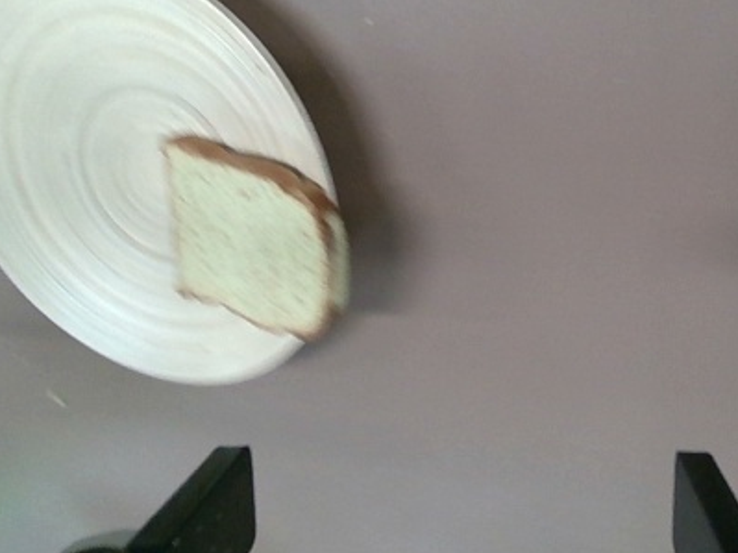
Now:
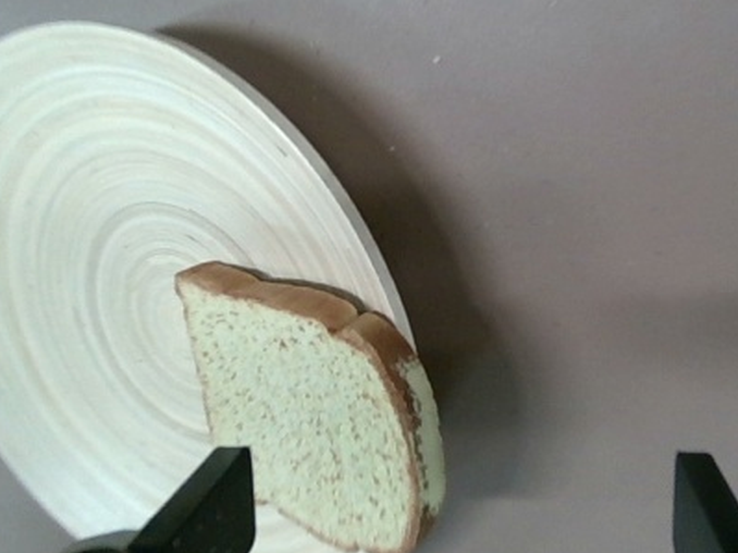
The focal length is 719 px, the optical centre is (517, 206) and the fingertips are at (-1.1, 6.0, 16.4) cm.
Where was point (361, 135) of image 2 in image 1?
[309, 60]
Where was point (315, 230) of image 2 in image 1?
[274, 122]
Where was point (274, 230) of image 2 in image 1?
[241, 117]
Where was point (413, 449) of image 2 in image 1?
[332, 269]
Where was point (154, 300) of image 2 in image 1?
[135, 155]
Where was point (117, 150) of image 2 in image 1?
[121, 44]
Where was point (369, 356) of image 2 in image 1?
[308, 208]
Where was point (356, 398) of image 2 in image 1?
[296, 234]
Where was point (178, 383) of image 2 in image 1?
[147, 218]
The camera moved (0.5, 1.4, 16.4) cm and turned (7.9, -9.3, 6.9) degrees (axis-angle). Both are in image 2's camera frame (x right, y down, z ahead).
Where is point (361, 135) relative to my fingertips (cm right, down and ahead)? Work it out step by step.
In image 1: (309, 60)
Lens distortion: small
With the camera's turn undone = (309, 60) rotated by (-7.9, 9.3, -6.9) degrees = (424, 182)
Shift in x = 424 - 361 = 63 px
Pixels from centre = 424 - 517 = -93 px
Depth = (focal length · move right - pixels from centre · move ahead) / shift = (719 · 0.5 - (-93) · 16.4) / 63 = (359.5 - (-1525.2)) / 63 = 1884.7 / 63 = 29.9 cm
Right of the camera = (x - centre x) · depth / focal length = (361 - 517) · 29.9 / 719 = -6.5 cm
Down from the camera = (y - centre y) · depth / focal length = (135 - 206) · 29.9 / 719 = -3.0 cm
From the fingertips = (right, down, depth) - fingertips = (-6.5, -3.0, 29.9) - (-1.1, 6.0, 16.4) = (-5.4, -9.0, 13.5) cm
Between the fingers? no
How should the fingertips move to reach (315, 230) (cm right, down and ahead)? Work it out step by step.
In image 1: (274, 122)
Lens distortion: small
With the camera's turn undone = (274, 122) rotated by (-7.9, 9.3, -6.9) degrees = (397, 244)
Shift in x = 397 - 315 = 82 px
Pixels from centre = 397 - 517 = -120 px
Depth = (focal length · move right - pixels from centre · move ahead) / shift = (719 · 0.5 - (-120) · 16.4) / 82 = (359.5 - (-1968)) / 82 = 2327.5 / 82 = 28.4 cm
Right of the camera = (x - centre x) · depth / focal length = (315 - 517) · 28.4 / 719 = -8.0 cm
Down from the camera = (y - centre y) · depth / focal length = (230 - 206) · 28.4 / 719 = 0.9 cm
From the fingertips = (right, down, depth) - fingertips = (-8.0, 0.9, 28.4) - (-1.1, 6.0, 16.4) = (-6.9, -5.1, 12.0) cm
Between the fingers? no
